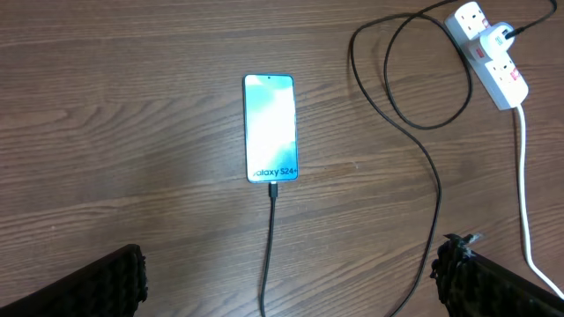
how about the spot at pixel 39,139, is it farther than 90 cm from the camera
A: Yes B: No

B: No

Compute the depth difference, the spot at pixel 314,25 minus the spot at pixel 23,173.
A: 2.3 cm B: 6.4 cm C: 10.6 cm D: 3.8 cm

C: 10.6 cm

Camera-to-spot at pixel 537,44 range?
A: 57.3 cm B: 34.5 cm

A: 57.3 cm

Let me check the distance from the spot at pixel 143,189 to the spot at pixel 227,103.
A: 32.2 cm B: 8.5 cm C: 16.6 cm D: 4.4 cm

C: 16.6 cm

